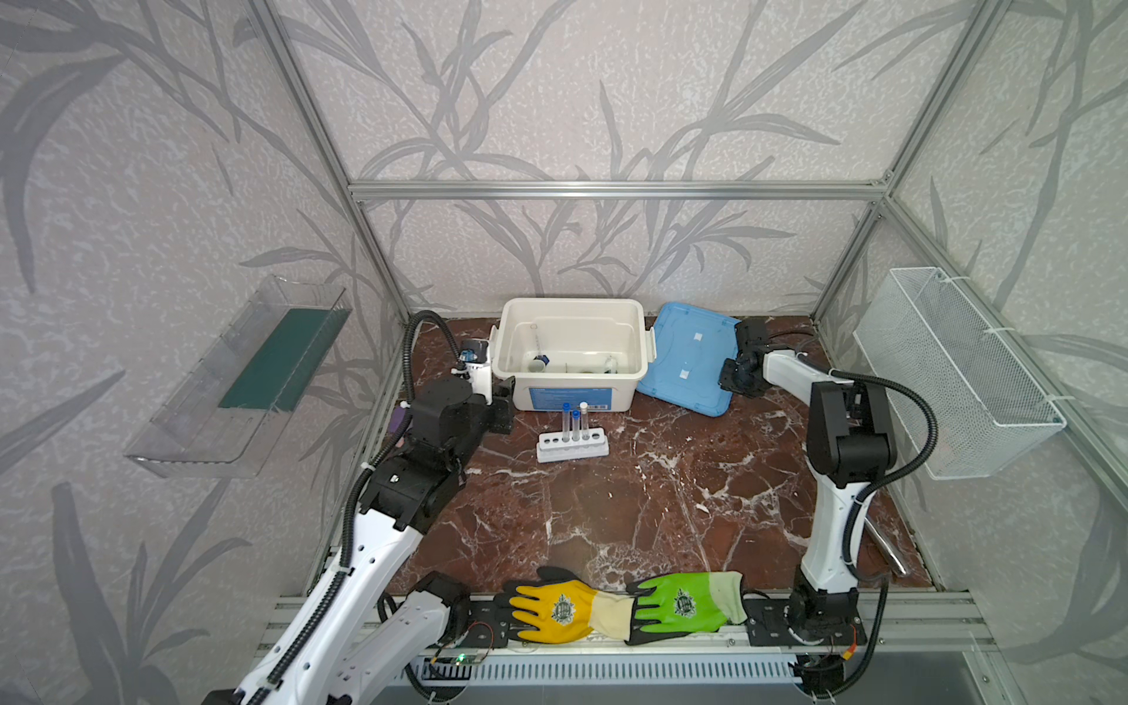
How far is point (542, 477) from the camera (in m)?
0.941
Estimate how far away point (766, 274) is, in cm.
119.4
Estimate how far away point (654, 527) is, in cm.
87.2
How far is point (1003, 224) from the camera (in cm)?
72.9
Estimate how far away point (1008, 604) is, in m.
0.721
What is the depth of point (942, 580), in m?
0.848
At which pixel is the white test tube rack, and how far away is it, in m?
(551, 447), 0.943 m
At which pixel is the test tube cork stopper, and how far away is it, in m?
(583, 405), 0.863 m
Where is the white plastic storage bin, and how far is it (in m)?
(553, 351), 1.148 m
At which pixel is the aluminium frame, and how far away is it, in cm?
(949, 620), 77.5 cm
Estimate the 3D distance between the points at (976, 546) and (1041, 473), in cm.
20.3
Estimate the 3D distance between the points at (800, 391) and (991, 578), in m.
0.493
